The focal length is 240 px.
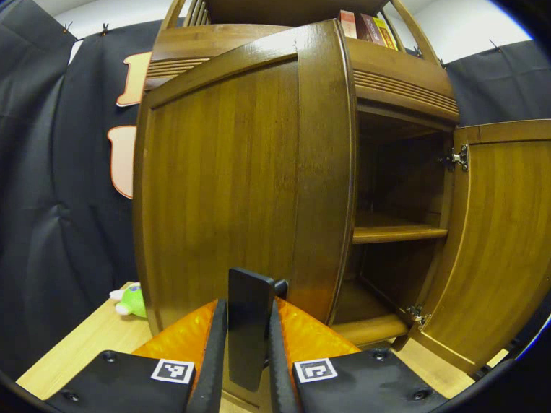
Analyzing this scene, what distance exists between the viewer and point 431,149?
41.4 centimetres

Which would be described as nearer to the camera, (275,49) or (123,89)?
(275,49)

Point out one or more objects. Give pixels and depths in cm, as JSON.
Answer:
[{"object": "inner shelf", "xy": [398, 232], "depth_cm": 37.8}, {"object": "green plush toy", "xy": [132, 301], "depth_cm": 51.5}]

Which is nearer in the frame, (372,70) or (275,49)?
(275,49)

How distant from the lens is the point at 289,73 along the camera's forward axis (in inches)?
5.46

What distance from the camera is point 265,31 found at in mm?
275

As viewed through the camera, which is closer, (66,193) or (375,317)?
(375,317)

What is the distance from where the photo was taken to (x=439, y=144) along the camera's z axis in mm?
383

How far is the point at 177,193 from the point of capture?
241mm

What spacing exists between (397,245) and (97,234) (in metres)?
1.093

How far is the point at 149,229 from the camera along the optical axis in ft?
0.934

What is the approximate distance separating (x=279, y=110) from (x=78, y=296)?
110.2 centimetres

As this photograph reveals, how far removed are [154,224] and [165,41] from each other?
336mm

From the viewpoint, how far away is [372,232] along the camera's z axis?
0.376 m

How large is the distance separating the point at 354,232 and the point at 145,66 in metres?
0.998

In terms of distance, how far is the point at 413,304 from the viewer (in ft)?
1.455

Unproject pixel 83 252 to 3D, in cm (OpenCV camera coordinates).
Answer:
(-78.4, 23.4, 69.8)

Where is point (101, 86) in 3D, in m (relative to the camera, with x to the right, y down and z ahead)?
(-0.730, -0.588, 0.650)
